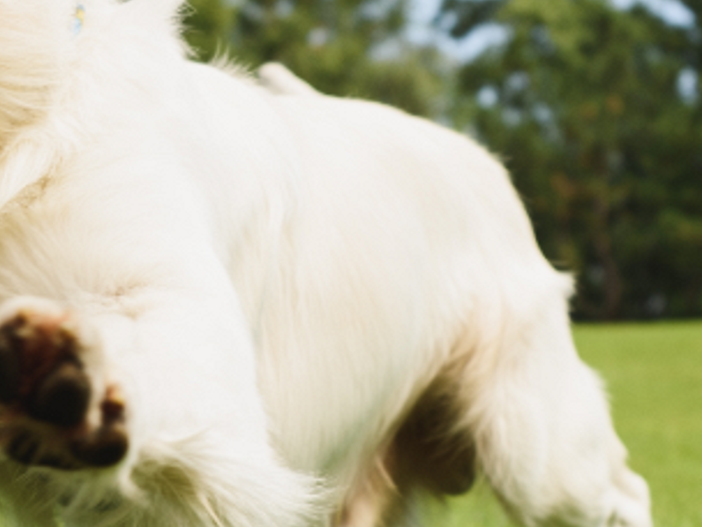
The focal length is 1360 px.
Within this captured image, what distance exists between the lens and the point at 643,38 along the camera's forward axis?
4920 centimetres

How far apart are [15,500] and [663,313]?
43.4 metres

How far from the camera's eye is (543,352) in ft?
13.9

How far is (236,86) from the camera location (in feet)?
11.0

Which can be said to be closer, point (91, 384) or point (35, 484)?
point (91, 384)

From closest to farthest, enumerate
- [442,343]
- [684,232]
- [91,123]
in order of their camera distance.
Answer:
[91,123], [442,343], [684,232]

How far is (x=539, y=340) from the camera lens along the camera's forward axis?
4230 mm

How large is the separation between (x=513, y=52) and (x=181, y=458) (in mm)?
47921

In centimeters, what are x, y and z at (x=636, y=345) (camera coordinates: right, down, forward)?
(489, 139, 2319)

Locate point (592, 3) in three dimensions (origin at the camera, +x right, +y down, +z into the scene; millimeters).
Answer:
(8924, -9586, 49554)

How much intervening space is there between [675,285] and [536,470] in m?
41.4

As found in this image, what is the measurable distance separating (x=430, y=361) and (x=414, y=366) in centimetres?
15

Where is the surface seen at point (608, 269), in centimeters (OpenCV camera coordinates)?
(830, 17, 4351)

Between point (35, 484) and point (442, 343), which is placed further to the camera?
point (442, 343)

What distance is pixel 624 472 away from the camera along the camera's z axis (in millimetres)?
4450

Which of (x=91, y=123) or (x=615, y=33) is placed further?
(x=615, y=33)

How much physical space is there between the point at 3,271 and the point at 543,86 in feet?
148

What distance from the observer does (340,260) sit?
3.44 m

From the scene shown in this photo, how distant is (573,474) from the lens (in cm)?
413

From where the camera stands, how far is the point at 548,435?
13.5 ft

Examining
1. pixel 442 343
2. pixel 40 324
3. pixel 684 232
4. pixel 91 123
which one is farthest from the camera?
pixel 684 232

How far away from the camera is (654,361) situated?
67.4ft

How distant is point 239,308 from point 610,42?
150ft
